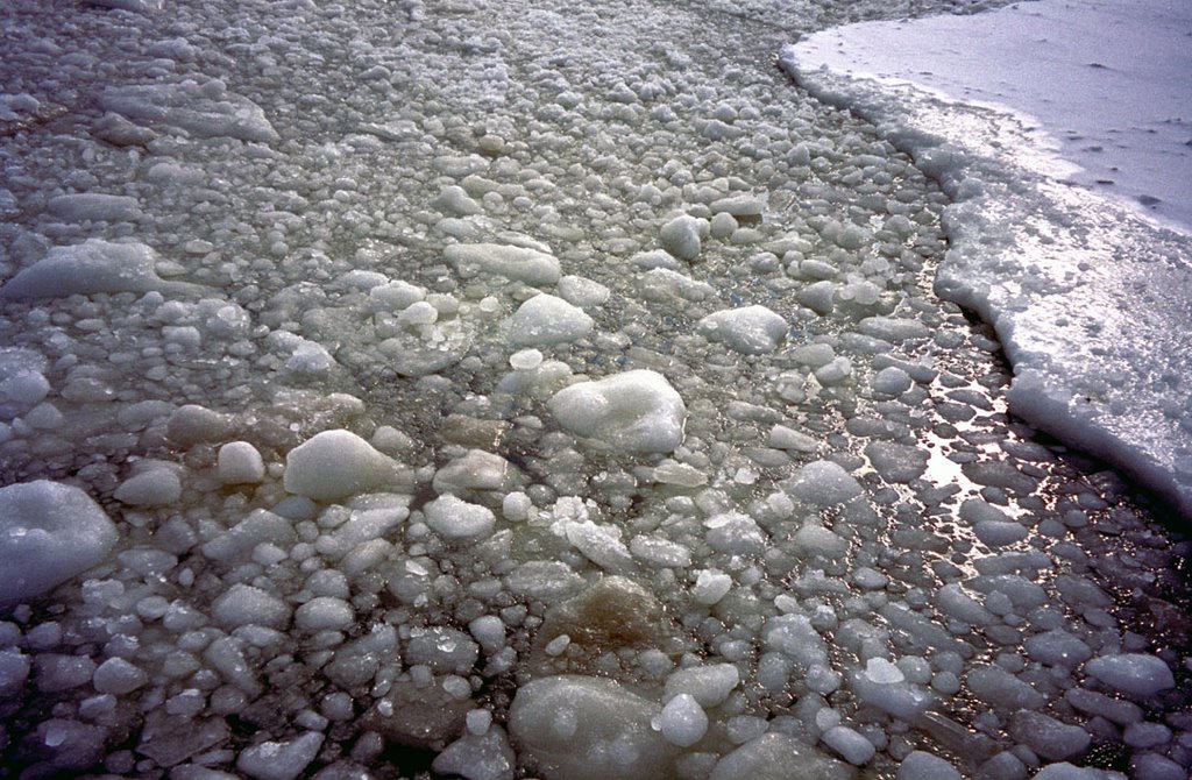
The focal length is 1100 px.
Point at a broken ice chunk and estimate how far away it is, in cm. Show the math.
Position in the image: (624, 411)
Opposite edges: (547, 402), (686, 418)
Size in the image = √((686 - 547)² + (418 - 402)²) = 140 px
Physical size ≈ 60.0 cm
Depth = focal length · physical size / size in the image = 1100 · 60.0 / 140 = 471.4 cm
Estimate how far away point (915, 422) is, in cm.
492.5
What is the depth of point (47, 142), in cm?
642.1
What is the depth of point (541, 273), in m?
5.628
